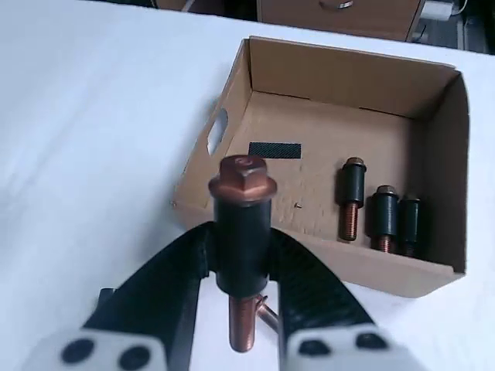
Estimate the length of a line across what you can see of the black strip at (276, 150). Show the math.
True span ≈ 5.2 cm
Edge pixels: (248, 150), (301, 150)
Apparent span = 301 - 248 = 53 px
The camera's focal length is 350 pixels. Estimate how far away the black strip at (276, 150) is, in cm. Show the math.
Depth = focal length * true span / apparent span = 350 * 5.2 / 53 = 34.3 cm
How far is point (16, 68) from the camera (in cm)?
43.9
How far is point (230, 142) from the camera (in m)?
0.352
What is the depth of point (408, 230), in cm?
27.6
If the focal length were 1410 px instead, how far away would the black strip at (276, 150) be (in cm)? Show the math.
Depth = focal length * true span / apparent span = 1410 * 5.2 / 53 = 138.3 cm
